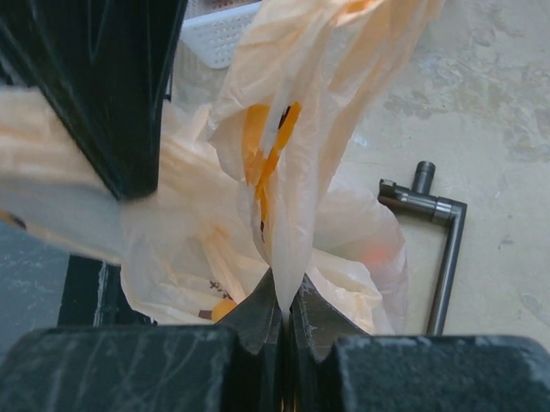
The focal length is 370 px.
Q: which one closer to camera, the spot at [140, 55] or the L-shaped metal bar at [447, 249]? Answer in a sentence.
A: The spot at [140, 55] is closer to the camera.
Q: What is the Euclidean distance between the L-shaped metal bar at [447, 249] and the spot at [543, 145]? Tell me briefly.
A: About 17.7 cm, straight-line.
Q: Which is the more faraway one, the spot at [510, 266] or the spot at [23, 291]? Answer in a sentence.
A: The spot at [23, 291] is further away.
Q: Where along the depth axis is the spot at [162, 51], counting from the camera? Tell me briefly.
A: Around 11.4 cm.
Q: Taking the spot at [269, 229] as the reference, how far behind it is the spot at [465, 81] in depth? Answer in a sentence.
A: That's about 34.5 cm.
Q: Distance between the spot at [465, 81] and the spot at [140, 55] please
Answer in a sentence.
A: That's roughly 45.3 cm.
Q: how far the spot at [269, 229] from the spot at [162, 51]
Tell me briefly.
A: Just about 6.3 cm.
